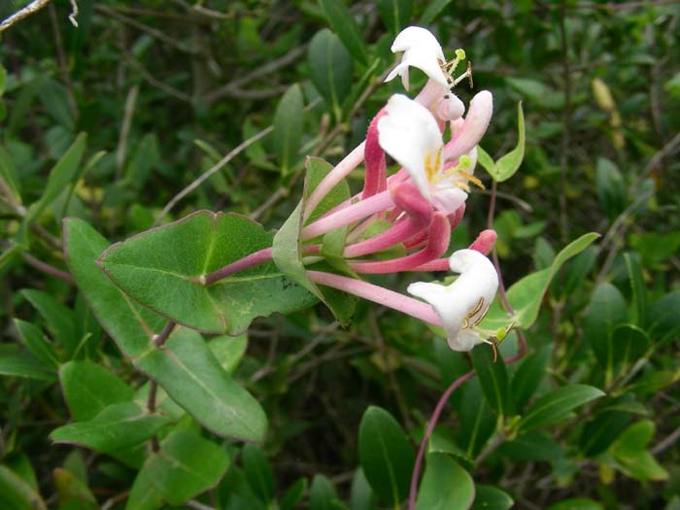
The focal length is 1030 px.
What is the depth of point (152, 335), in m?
0.21
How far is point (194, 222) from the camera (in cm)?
18.6
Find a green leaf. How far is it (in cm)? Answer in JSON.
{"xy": [177, 353], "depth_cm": 20.4}
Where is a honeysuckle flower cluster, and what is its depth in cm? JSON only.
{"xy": [413, 198], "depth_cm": 16.2}
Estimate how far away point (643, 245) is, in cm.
33.3
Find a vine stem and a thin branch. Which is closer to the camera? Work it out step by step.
Vine stem: pixel (469, 373), depth ~ 22.5 cm
Thin branch: pixel (212, 171), depth ~ 25.1 cm
Depths: 22.5 < 25.1
Answer: vine stem
